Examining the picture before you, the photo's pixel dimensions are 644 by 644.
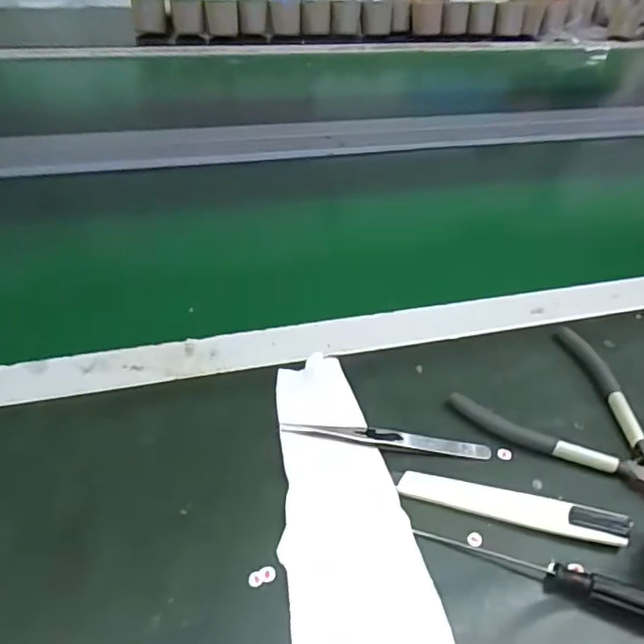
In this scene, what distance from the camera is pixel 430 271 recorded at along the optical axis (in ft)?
3.332

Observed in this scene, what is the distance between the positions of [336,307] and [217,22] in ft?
1.735

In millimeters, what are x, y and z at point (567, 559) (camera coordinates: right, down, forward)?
(134, 129, 300)

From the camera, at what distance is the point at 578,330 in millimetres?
435

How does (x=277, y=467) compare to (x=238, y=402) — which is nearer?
(x=277, y=467)

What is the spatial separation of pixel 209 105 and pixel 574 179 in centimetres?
68.1

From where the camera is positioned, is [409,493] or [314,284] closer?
[409,493]

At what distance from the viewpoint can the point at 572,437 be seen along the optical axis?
360 millimetres

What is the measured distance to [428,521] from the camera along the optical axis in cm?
30.8

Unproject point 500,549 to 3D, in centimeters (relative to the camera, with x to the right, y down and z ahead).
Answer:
(9.8, 12.5, 30.4)

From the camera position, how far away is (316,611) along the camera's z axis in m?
0.270

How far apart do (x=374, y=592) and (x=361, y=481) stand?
6.1 centimetres

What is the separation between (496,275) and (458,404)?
0.686m

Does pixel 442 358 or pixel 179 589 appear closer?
pixel 179 589

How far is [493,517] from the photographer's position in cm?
31.3

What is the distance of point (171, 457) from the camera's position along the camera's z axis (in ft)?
1.105

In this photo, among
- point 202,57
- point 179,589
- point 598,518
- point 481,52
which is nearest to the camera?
point 179,589

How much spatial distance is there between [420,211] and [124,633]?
0.855m

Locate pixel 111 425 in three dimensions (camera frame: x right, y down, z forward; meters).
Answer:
(-0.133, 0.065, 0.348)

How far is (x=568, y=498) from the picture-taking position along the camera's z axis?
0.328 metres

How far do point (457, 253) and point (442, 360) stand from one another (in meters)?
0.641

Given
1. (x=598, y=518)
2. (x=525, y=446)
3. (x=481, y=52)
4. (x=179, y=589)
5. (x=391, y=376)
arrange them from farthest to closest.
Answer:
1. (x=481, y=52)
2. (x=391, y=376)
3. (x=525, y=446)
4. (x=598, y=518)
5. (x=179, y=589)

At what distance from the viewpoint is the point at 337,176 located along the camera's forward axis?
0.973 meters
